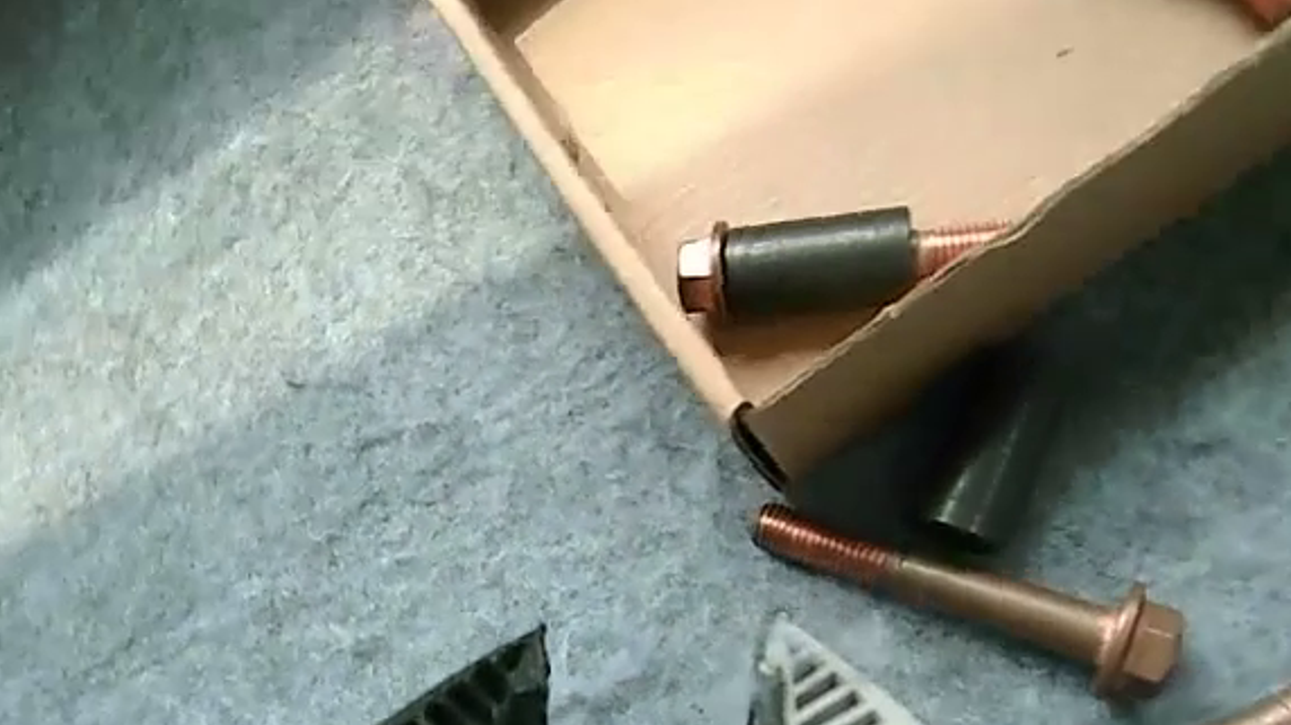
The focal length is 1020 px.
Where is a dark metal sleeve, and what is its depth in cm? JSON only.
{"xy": [833, 263], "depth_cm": 18.8}
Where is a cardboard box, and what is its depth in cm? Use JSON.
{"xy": [1079, 100], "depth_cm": 19.5}
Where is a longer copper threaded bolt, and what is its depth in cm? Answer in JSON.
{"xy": [1129, 642], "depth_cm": 16.2}
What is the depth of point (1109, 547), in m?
0.18
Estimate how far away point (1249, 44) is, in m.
0.19
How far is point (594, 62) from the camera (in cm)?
23.4
